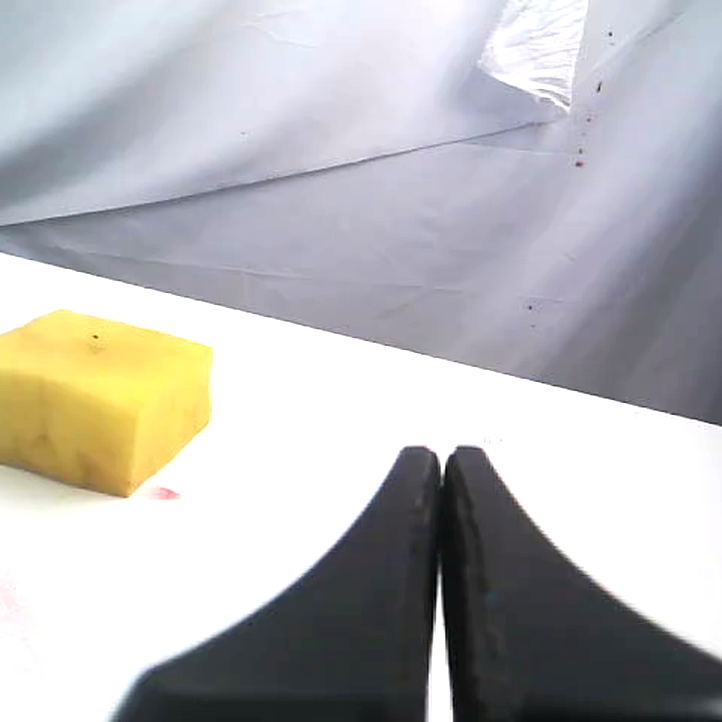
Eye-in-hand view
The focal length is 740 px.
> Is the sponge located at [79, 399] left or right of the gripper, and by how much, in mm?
left by 180
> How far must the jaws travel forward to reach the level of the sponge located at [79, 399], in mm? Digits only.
249
